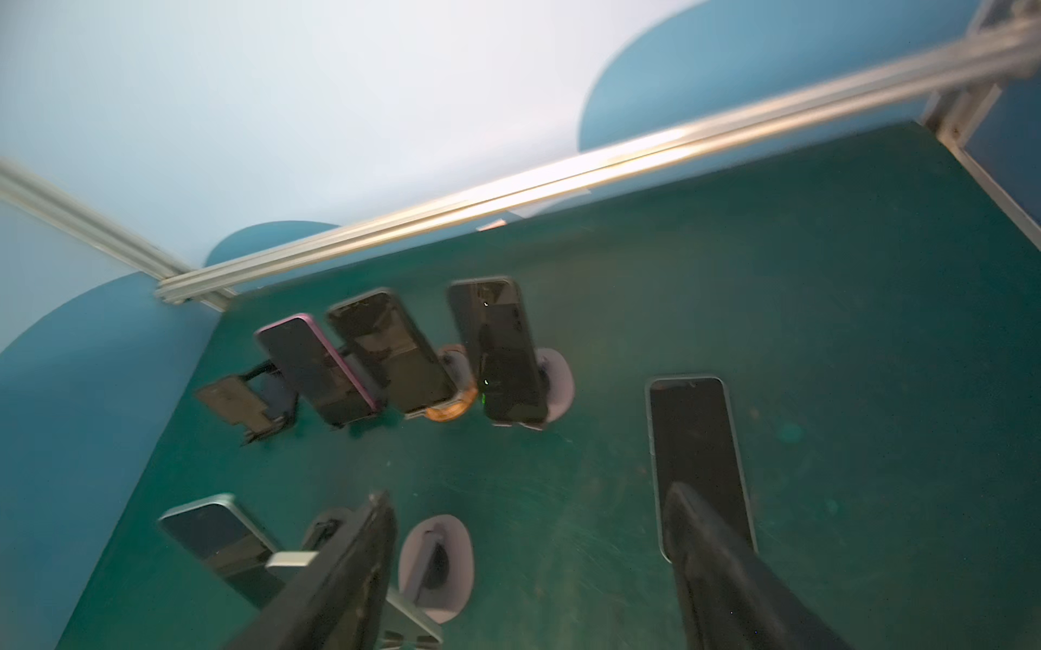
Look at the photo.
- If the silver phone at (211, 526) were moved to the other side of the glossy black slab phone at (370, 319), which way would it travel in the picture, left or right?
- Right.
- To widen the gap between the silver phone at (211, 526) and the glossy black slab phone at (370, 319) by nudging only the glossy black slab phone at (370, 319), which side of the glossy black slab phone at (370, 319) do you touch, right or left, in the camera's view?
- Left.
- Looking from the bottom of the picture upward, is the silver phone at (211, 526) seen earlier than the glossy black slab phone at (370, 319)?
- Yes.
